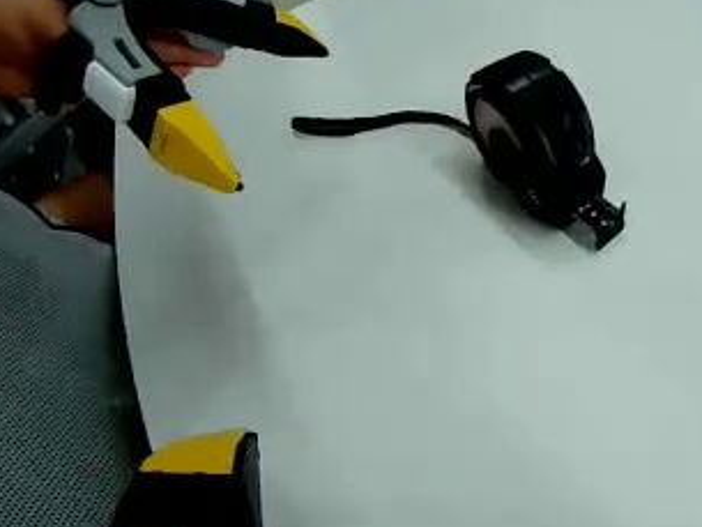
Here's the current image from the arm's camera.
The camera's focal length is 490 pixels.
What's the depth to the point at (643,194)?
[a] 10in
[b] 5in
[a]
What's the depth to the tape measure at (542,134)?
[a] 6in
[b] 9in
[b]
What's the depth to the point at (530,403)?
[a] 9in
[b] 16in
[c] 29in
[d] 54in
[a]
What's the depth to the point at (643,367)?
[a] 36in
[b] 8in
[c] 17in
[b]
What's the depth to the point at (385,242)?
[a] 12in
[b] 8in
[a]
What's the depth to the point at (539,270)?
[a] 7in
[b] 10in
[b]
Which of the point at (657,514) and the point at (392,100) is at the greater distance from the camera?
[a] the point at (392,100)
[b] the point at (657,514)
[a]
